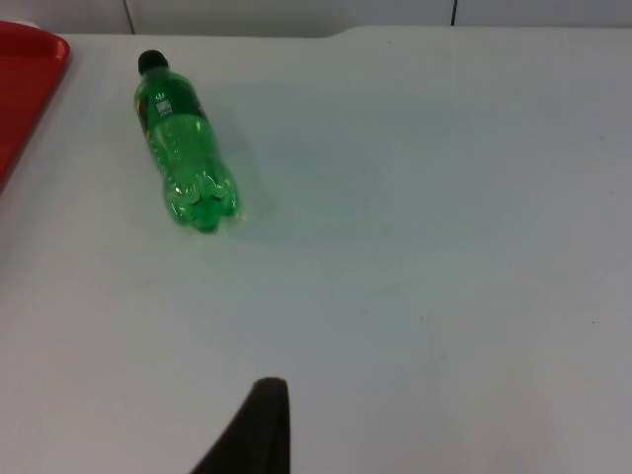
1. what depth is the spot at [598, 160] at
about 22.5 inches
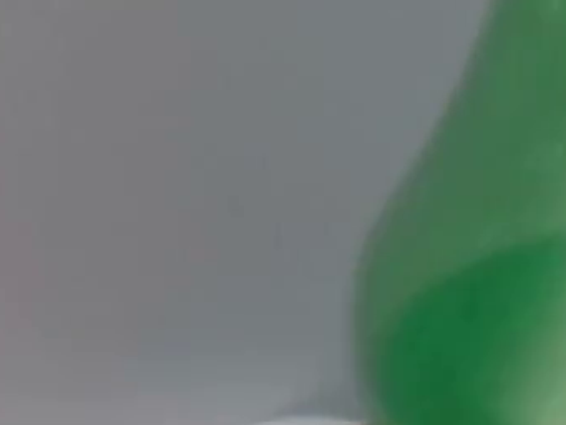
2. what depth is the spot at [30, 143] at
about 10.1 inches
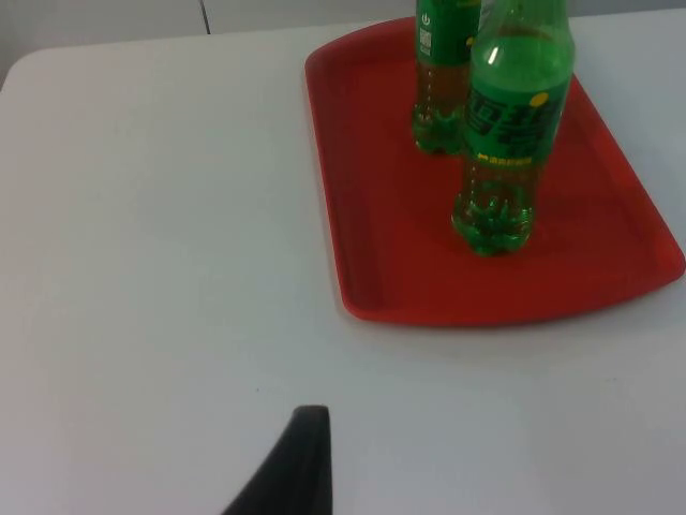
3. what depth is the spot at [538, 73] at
about 15.2 inches
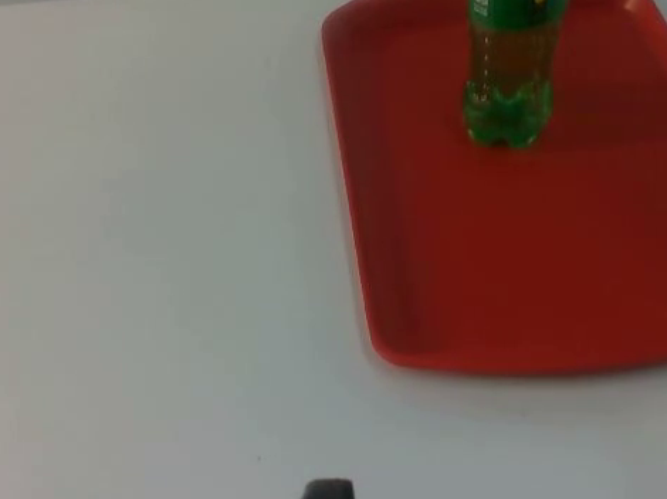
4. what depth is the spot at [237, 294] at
about 20.3 inches
